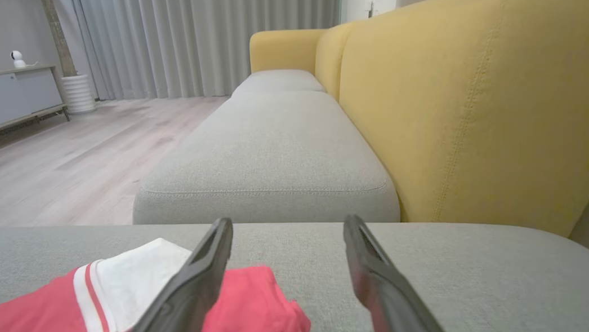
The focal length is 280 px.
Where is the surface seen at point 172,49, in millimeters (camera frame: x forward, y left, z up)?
(3448, 1466, 1385)

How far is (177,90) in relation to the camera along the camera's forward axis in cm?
362.4

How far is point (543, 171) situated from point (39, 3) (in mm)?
4028

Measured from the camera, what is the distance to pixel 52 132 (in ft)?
7.477

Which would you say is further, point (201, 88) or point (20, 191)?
point (201, 88)

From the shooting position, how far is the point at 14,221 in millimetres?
1016

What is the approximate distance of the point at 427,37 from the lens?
22.07 inches

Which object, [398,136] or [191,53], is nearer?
[398,136]

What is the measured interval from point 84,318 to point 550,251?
0.476 metres

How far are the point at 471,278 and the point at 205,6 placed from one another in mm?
3768

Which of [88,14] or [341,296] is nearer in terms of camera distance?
[341,296]

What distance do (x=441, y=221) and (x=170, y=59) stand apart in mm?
3738

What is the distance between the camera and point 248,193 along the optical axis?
53.8cm

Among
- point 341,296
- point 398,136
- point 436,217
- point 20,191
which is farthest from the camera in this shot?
point 20,191

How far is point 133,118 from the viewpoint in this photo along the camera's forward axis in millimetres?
2608

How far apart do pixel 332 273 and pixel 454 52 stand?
410 millimetres

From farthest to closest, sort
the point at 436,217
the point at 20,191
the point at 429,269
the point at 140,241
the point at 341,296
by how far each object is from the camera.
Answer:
the point at 20,191, the point at 436,217, the point at 140,241, the point at 429,269, the point at 341,296

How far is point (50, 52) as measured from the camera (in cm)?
282.7

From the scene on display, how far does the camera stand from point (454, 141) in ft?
1.541

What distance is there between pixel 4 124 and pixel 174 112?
1.297 meters

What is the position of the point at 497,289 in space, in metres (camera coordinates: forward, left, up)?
(0.253, -0.194, -0.117)

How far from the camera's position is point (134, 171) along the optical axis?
1.467 meters

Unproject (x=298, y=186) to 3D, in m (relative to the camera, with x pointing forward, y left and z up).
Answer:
(0.543, -0.008, -0.040)
